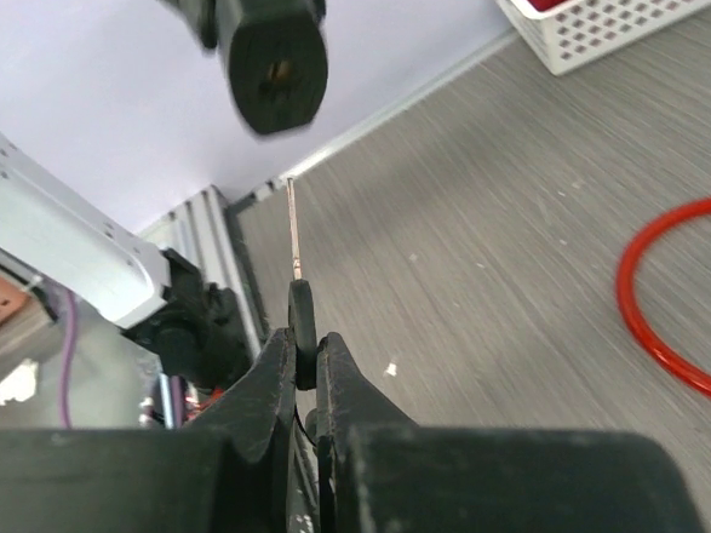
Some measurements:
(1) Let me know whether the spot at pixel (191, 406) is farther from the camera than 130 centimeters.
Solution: No.
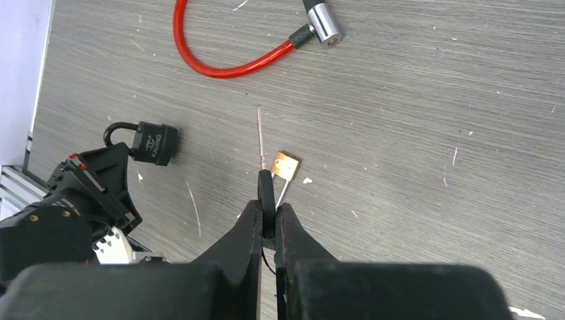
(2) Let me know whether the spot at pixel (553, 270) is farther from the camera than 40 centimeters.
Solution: No.
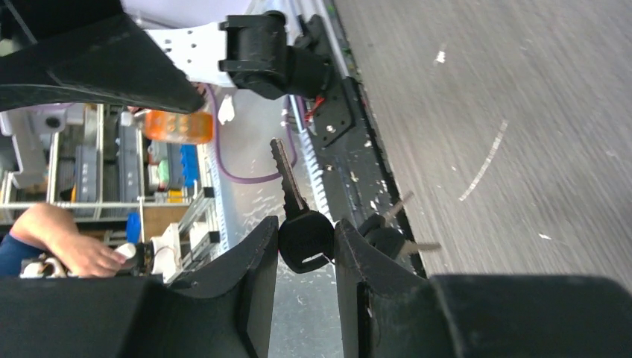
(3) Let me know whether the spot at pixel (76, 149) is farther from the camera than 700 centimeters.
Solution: No.
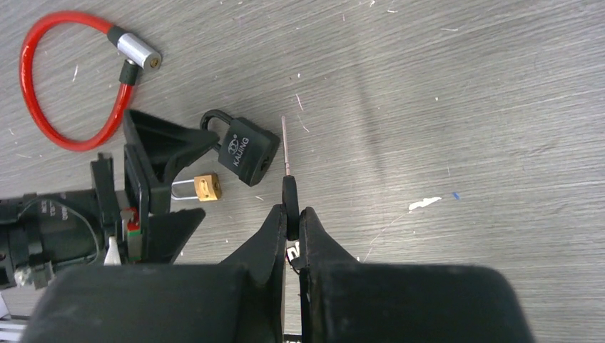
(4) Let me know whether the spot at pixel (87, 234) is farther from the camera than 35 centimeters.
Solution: No.
